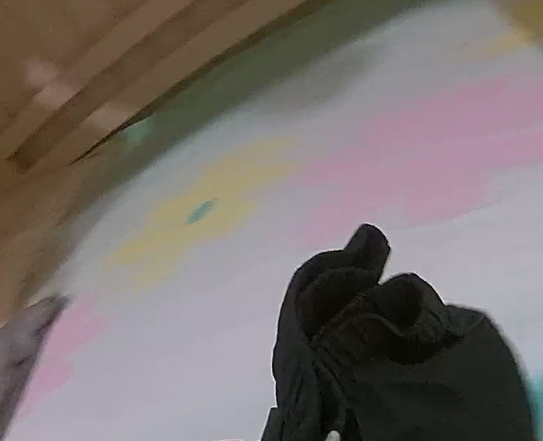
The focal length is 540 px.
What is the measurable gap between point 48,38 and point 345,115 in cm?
98.4

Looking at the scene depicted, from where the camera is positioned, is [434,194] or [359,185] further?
[359,185]

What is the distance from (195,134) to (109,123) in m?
0.427

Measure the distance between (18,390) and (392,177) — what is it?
62.6 cm

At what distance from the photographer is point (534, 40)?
556mm

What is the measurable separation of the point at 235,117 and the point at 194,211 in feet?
0.875

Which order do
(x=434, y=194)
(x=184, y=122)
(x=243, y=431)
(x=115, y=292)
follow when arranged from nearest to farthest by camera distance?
(x=243, y=431) < (x=434, y=194) < (x=115, y=292) < (x=184, y=122)

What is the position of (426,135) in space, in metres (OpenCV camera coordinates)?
(0.157, -0.090, 0.541)

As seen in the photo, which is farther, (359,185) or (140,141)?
(140,141)

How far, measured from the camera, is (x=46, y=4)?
1.252 meters

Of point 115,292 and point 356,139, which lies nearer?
point 356,139

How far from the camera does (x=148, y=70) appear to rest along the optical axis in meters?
1.282

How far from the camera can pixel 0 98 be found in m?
1.418

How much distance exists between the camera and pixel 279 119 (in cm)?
83.1

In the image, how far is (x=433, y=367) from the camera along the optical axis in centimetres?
14.7

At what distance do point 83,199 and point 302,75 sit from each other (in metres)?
0.650

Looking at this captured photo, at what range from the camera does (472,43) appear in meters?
0.642

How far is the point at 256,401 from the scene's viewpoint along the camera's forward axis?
0.412 m

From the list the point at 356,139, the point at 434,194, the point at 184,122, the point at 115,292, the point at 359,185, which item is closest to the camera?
the point at 434,194

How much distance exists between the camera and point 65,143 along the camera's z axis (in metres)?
1.424

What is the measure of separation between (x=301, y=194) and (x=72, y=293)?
1.540 ft

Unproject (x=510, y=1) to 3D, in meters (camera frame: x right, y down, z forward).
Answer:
(0.324, -0.322, 0.675)

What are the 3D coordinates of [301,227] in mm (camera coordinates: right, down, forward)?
(30, 7, 561)
